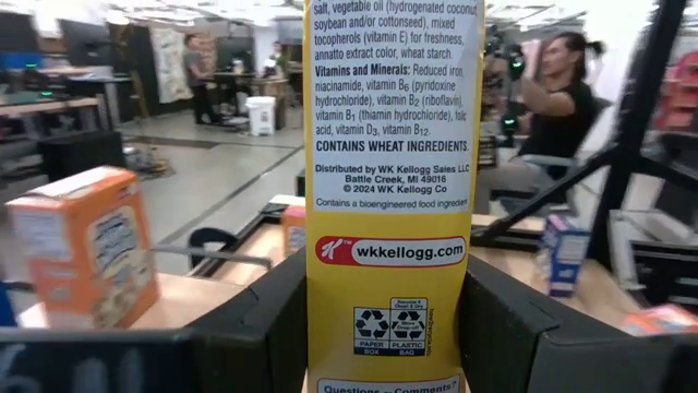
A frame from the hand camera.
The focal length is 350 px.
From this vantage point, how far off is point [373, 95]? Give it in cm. It's roughly 7.3 centimeters from the lens.
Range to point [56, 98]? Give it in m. Roughly 2.974 meters.
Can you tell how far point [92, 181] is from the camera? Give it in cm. Somewhere near 26.2 centimeters.
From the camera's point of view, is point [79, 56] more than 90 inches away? Yes
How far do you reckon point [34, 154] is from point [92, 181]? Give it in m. Somewhere around 3.676 meters.
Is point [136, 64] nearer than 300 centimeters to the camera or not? No
